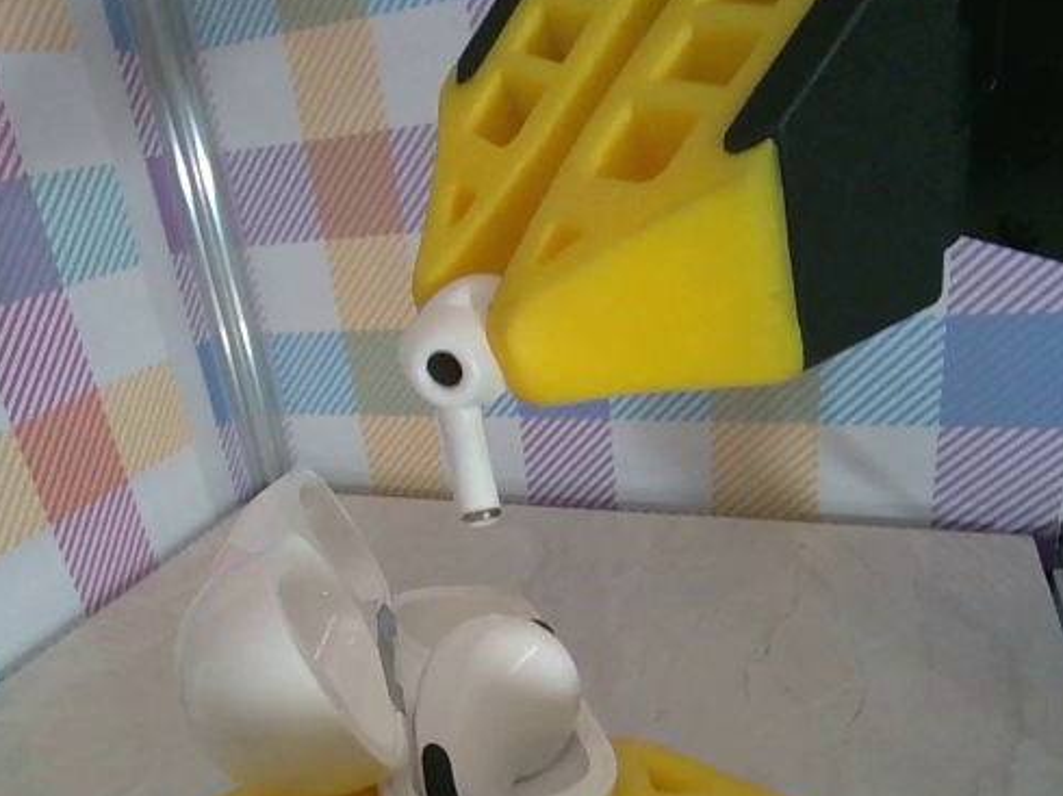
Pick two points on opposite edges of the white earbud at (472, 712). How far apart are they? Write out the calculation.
Physical size ≈ 1.4 cm
Opposite edges: (415, 712), (578, 712)
Size in the image = 578 − 415 = 163 px
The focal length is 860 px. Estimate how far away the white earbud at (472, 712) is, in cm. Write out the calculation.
Depth = focal length × physical size / size in the image = 860 × 1.4 / 163 = 7.4 cm
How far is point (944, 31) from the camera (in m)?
0.092
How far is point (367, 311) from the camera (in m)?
0.816
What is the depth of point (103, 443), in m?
0.740
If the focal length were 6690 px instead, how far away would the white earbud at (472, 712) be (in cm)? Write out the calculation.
Depth = focal length × physical size / size in the image = 6690 × 1.4 / 163 = 57.5 cm
